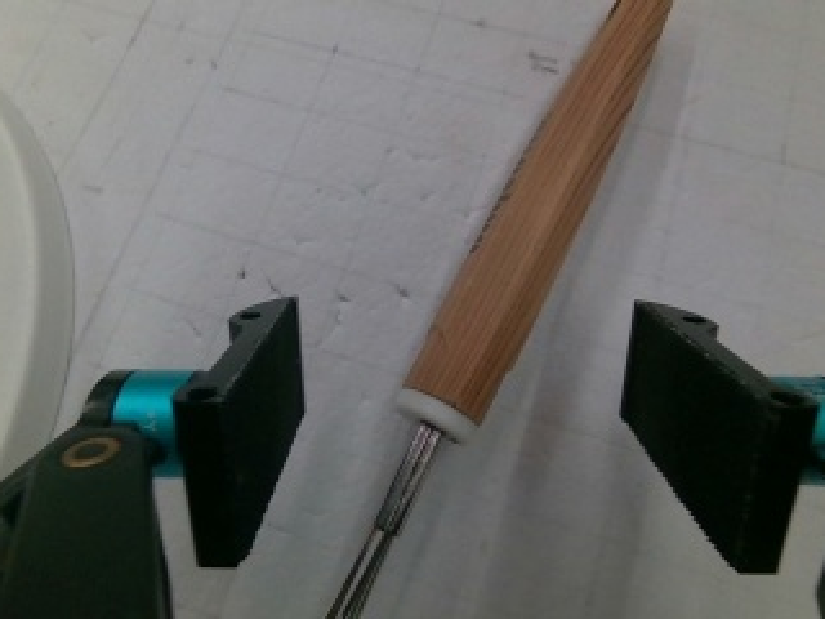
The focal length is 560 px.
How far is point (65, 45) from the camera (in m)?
0.155
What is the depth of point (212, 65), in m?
0.152
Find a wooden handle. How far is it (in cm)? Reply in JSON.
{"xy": [491, 305], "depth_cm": 10.7}
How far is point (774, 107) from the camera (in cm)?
14.4
